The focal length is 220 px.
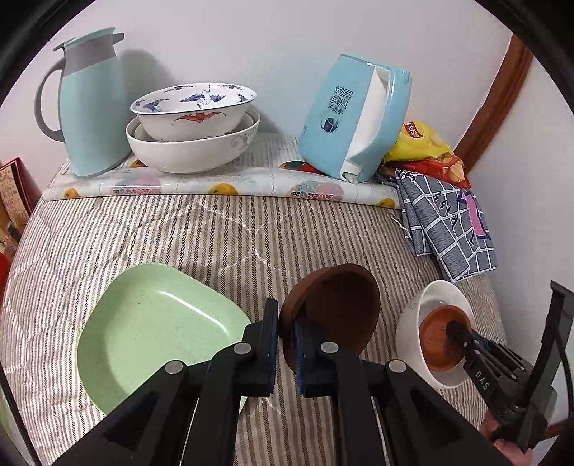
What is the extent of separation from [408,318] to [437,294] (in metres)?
0.061

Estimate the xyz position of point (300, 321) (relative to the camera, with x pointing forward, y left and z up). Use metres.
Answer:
(0.097, -0.008, -0.033)

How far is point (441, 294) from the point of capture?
8.05 inches

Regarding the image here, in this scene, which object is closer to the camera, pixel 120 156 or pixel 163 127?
pixel 163 127

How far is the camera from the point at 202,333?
6.54 inches

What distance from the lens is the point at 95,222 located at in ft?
0.685

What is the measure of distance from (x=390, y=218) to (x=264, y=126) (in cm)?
29.2

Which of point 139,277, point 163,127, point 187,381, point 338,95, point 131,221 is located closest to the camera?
point 187,381

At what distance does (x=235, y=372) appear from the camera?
0.213ft

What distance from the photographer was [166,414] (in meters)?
0.042

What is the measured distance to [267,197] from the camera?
28.7cm

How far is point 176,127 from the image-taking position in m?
0.198

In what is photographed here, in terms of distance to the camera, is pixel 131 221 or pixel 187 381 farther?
pixel 131 221

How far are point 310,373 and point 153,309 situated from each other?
158mm

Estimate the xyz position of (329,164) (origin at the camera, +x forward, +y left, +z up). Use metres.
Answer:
(0.314, -0.070, 0.128)

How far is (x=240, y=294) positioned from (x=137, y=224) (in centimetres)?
15.4

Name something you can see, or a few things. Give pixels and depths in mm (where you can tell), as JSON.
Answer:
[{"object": "pale blue jug", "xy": [89, 107]}, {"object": "blue kettle", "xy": [354, 118], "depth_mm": 249}, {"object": "dark brown dish", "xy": [341, 315], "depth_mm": 131}, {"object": "white bowl", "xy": [435, 297], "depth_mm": 205}, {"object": "green square plate", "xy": [157, 333], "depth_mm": 157}, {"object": "orange-brown bowl", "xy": [435, 333], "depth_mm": 179}]

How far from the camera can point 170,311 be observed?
16.8cm
